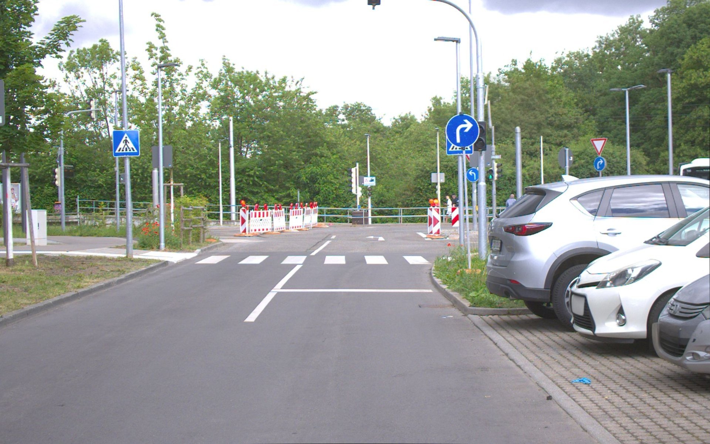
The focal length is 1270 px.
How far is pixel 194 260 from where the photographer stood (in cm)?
3124

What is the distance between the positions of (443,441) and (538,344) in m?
5.30

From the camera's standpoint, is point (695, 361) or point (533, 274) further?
point (533, 274)

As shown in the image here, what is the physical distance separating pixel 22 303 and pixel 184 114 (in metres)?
23.5

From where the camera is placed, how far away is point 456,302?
749 inches

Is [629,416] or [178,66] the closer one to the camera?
[629,416]

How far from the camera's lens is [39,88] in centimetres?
2286

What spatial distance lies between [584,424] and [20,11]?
56.2ft

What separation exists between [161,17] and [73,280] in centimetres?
1945

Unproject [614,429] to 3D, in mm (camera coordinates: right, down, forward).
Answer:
(1713, 1374, 8291)

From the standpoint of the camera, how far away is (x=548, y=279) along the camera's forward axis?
535 inches

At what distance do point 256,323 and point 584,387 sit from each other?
6479mm

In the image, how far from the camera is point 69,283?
21190 mm

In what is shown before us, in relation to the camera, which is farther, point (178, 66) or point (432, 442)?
point (178, 66)

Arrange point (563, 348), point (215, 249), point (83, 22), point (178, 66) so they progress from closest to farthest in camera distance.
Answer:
point (563, 348)
point (83, 22)
point (215, 249)
point (178, 66)

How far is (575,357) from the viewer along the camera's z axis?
1196 cm

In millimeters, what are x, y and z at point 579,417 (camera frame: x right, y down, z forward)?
(1575, 1379, 8790)

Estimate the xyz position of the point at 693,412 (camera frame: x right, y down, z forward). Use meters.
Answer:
(2.34, 1.33, 8.68)

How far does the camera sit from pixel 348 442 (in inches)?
314

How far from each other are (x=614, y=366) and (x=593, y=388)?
4.26 feet

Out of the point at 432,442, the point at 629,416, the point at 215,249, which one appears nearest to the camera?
the point at 432,442

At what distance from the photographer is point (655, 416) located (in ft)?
28.5

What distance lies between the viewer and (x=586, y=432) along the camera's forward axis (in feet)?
27.1
